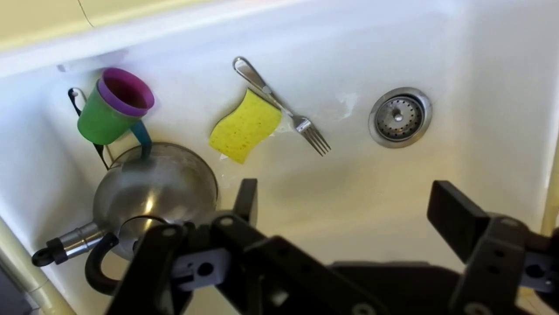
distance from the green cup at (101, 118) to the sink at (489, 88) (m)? Approx. 0.579 m.
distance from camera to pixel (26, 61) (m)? Approx. 0.337 m.
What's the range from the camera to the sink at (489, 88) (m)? Approx. 0.494 m.
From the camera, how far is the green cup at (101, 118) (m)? Approx. 0.454 m.
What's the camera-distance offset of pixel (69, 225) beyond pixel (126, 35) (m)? Approx. 0.182 m.
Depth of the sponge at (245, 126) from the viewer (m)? Approx. 0.526 m.
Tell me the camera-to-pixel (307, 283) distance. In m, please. Approx. 0.079 m.
